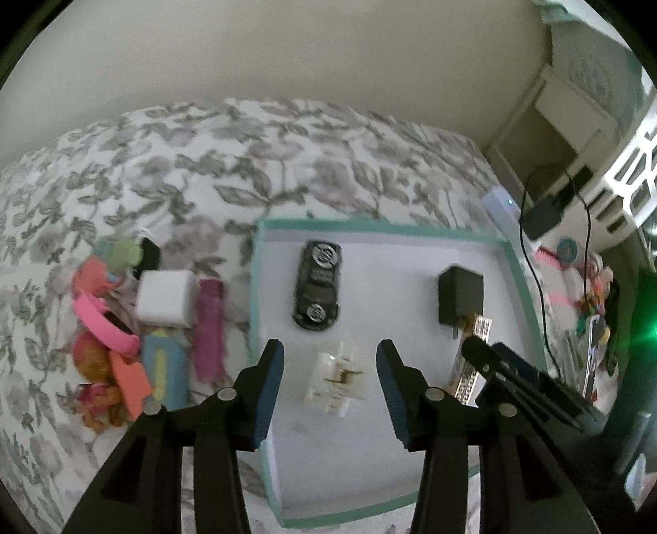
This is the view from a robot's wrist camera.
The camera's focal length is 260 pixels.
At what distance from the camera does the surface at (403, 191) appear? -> Looks like 29.4 cm.
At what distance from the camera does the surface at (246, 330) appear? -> Looks like 18.6 cm.
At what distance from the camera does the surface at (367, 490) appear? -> Looks like 13.9 cm.
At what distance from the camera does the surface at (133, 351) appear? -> Looks like 14.1 cm.
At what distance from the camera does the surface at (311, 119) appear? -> Looks like 33.3 cm.
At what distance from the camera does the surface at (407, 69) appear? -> Looks like 34.8 cm.
